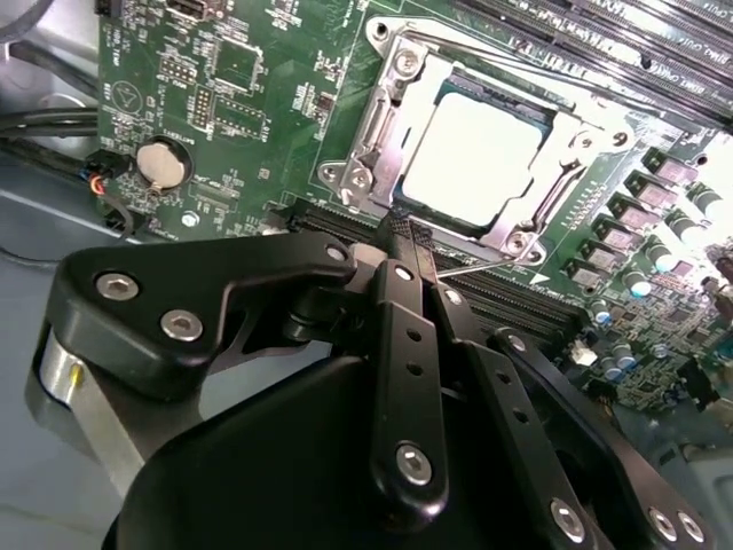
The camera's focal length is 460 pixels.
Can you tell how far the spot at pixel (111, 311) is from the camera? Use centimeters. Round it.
7cm.
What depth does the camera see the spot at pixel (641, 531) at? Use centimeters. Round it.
8cm.
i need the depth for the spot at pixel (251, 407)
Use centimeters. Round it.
7cm.
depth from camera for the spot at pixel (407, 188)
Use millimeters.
176mm.
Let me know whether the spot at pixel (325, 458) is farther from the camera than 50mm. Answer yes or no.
Yes.
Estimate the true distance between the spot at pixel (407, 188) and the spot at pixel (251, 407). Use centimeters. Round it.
12cm.
